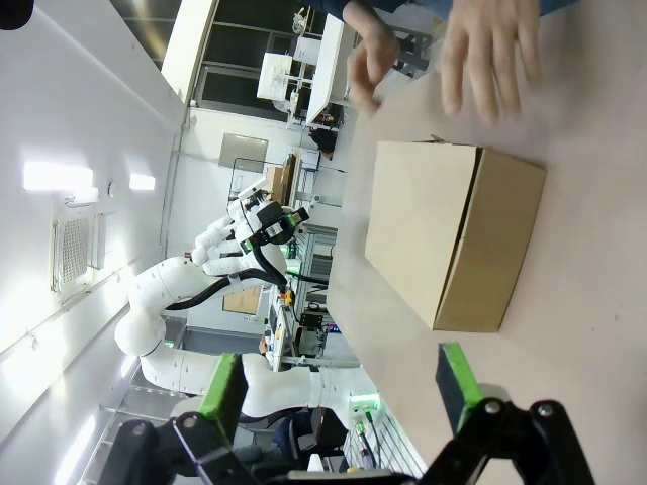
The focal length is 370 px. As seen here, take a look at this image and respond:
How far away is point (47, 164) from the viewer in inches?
76.19

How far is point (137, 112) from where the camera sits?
3.479 m

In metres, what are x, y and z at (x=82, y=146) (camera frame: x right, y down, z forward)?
(-1.955, -0.834, 2.420)

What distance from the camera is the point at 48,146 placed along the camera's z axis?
6.251 ft

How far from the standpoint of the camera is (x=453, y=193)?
0.342m

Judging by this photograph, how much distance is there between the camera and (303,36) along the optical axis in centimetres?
418.5

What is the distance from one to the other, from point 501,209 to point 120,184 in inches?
154.87

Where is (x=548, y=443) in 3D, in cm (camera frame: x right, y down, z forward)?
(6.0, 5.2, 7.5)

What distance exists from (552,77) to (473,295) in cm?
25.0

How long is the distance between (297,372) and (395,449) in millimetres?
321

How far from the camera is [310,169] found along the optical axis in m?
5.498

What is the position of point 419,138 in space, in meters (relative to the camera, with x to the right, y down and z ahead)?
(0.168, -0.197, 0.617)

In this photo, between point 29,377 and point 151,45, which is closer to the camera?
point 29,377

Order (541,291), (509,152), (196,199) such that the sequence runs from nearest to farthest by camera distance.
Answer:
(541,291)
(509,152)
(196,199)

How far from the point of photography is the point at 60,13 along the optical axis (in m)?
1.500

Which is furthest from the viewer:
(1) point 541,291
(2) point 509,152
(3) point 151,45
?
(3) point 151,45

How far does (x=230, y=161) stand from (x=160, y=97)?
1.848 metres

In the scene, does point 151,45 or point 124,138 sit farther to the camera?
point 151,45

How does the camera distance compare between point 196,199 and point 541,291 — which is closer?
point 541,291

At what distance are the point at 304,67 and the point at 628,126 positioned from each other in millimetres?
4782

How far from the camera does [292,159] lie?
2268mm

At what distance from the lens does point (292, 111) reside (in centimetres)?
450.7

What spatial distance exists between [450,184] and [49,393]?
3.102 metres
